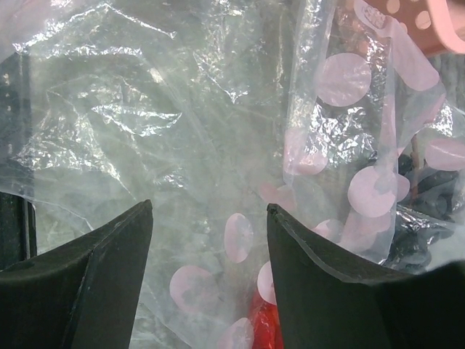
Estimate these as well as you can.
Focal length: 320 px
Checking alignment with the pink perforated basket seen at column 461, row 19: does the arm go left or right?
right

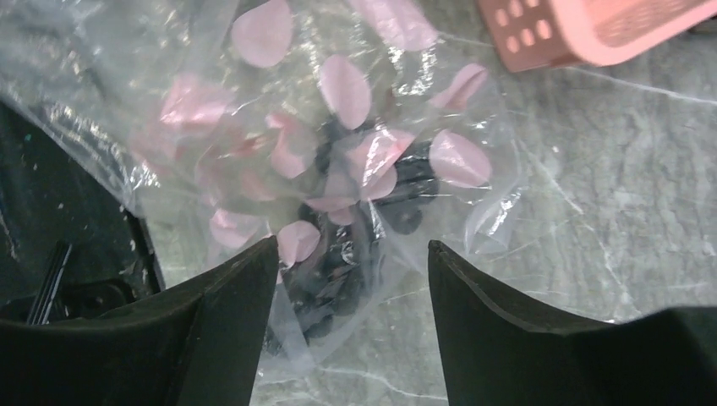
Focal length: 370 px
Checking alignment with the pink basket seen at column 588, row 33: does the arm go left or right?
right

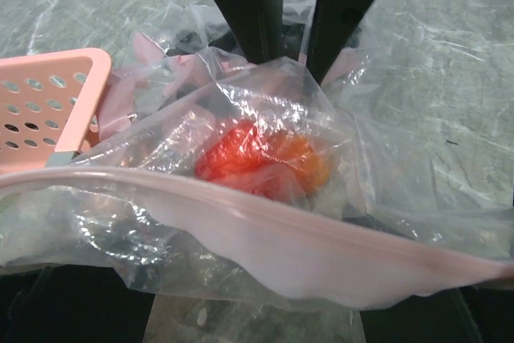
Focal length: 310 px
Checking alignment with the pink basket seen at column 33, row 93: does the arm go left or right?
left

